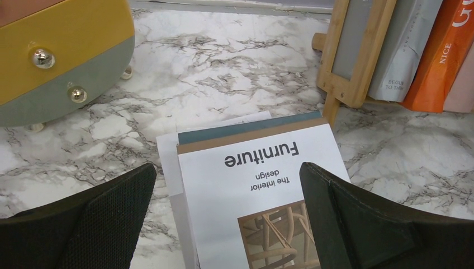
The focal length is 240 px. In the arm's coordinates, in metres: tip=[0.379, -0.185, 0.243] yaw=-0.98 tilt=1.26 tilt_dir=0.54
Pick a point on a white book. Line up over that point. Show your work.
White book: at (241, 167)
Where the gripper would land: (219, 188)
Error right in the image ≈ 0.019 m
Error up in the image ≈ 0.018 m
Image right, in the arm's axes = (cos(yaw), sin(yaw)) = (cos(-0.98), sin(-0.98)) = (0.557, -0.830)
Image up, in the arm's axes = (-sin(yaw), cos(yaw)) = (0.830, 0.557)
Move = error right × image right + error up × image up = 0.019 × (0.557, -0.830) + 0.018 × (0.830, 0.557) = (0.026, -0.006) m
New position = tip + move = (0.379, -0.185) + (0.026, -0.006) = (0.405, -0.191) m
Length of the move = √(0.026² + (-0.006)²) = 0.027 m
Lined up already (within 0.02 m)? 0.027 ≥ 0.02, so no
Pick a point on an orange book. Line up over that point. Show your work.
Orange book: at (451, 36)
Where the gripper would land: (219, 188)
Error right in the image ≈ 0.243 m
Error up in the image ≈ 0.155 m
Image right, in the arm's axes = (cos(yaw), sin(yaw)) = (cos(-0.98), sin(-0.98)) = (0.557, -0.830)
Image up, in the arm's axes = (-sin(yaw), cos(yaw)) = (0.830, 0.557)
Move = error right × image right + error up × image up = 0.243 × (0.557, -0.830) + 0.155 × (0.830, 0.557) = (0.264, -0.115) m
New position = tip + move = (0.379, -0.185) + (0.264, -0.115) = (0.643, -0.300) m
Length of the move = √(0.264² + (-0.115)²) = 0.288 m
Lined up already (within 0.02 m)? 0.288 ≥ 0.02, so no
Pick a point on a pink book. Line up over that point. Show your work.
Pink book: at (459, 98)
Where the gripper would land: (219, 188)
Error right in the image ≈ 0.294 m
Error up in the image ≈ 0.113 m
Image right, in the arm's axes = (cos(yaw), sin(yaw)) = (cos(-0.98), sin(-0.98)) = (0.557, -0.830)
Image up, in the arm's axes = (-sin(yaw), cos(yaw)) = (0.830, 0.557)
Move = error right × image right + error up × image up = 0.294 × (0.557, -0.830) + 0.113 × (0.830, 0.557) = (0.258, -0.181) m
New position = tip + move = (0.379, -0.185) + (0.258, -0.181) = (0.637, -0.366) m
Length of the move = √(0.258² + (-0.181)²) = 0.315 m
Lined up already (within 0.02 m)? 0.315 ≥ 0.02, so no
